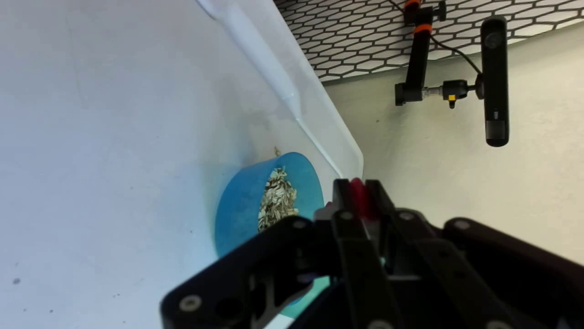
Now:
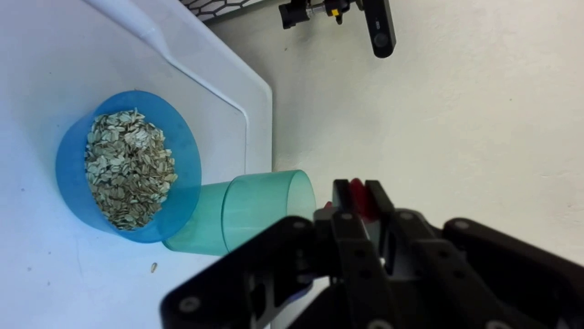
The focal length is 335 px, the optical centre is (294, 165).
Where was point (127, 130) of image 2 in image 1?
[270, 185]
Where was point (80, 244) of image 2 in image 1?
hidden
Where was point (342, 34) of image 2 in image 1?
[439, 115]
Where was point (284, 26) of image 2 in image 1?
[397, 103]
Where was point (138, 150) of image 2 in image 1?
[273, 205]
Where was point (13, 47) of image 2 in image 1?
[208, 101]
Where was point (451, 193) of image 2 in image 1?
hidden
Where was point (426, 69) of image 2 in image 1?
[530, 162]
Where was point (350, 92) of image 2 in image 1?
[443, 173]
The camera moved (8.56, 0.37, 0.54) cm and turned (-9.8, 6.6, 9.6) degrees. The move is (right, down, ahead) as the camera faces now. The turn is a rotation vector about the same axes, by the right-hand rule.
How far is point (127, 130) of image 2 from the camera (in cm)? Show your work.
Match in image 1: (270, 185)
Lens distortion: small
With the camera's turn undone = (270, 185) rotated by (9.8, -6.6, -9.6) degrees = (230, 135)
Shift in x = 230 - 127 = 103 px
Pixels from centre = 230 - 294 = -64 px
Depth = (focal length × move right - pixels from centre × move ahead) / shift = (335 × 8.56 - (-64) × 0.54) / 103 = (2867.6 - (-34.56)) / 103 = 2902.16 / 103 = 28.2 cm
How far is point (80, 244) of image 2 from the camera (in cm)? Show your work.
Match in image 1: hidden, so can't triangulate
Depth ≈ 24.9 cm
